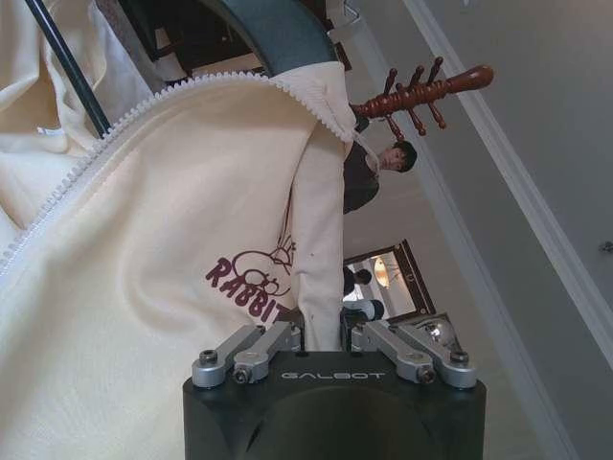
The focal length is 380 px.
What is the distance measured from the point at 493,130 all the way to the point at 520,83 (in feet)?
1.491

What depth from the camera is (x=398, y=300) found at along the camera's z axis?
11.474 ft

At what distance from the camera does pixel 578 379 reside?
2653 mm

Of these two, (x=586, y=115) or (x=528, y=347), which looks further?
(x=528, y=347)

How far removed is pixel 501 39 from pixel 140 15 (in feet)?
9.651

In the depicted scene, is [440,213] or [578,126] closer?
[578,126]

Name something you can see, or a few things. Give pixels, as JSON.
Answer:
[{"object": "clothes", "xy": [145, 269]}]

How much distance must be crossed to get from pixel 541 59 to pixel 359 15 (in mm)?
3291

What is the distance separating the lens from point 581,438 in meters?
2.824

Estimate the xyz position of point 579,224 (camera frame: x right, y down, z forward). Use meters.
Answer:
(1.798, -0.052, 2.406)

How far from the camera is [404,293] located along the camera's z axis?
351.7 centimetres

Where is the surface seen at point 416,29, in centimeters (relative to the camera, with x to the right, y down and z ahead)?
(108.4, -193.8, 354.3)

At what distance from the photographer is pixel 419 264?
3666 mm

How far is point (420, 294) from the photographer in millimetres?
3477

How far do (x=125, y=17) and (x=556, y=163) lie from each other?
345.0cm

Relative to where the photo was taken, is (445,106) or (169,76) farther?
(169,76)

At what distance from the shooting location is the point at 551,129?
2414mm

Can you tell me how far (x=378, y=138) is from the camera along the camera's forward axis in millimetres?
4249
